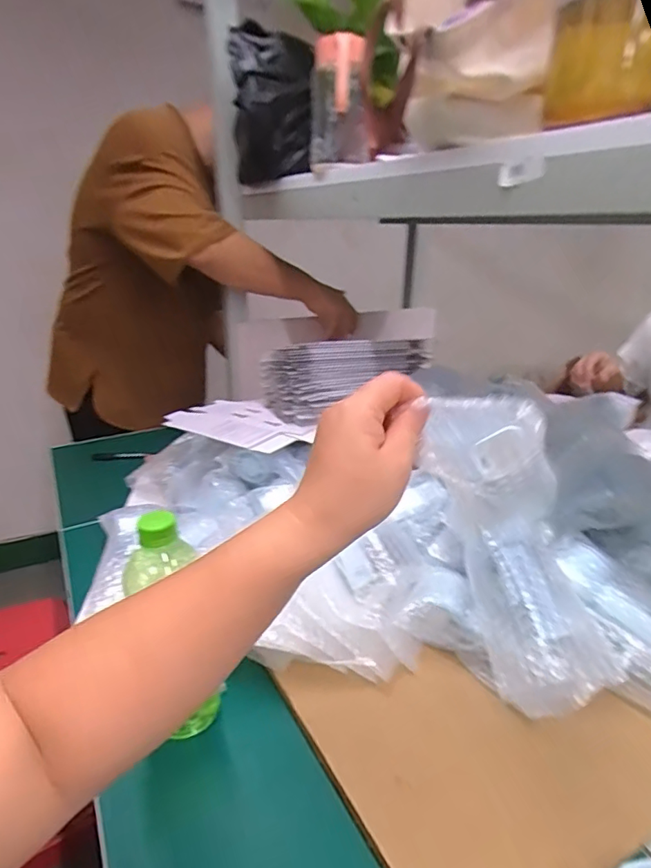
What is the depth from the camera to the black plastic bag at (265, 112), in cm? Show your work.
Edge pixels: (256, 21), (256, 185)
Real size parallel to the image plane ≈ 23.9 cm
Size in the image = 185 − 21 = 164 px
Focal length ≈ 510 px
Distance from the camera = focal length × real size / size in the image = 510 × 23.9 / 164 = 74.3 cm
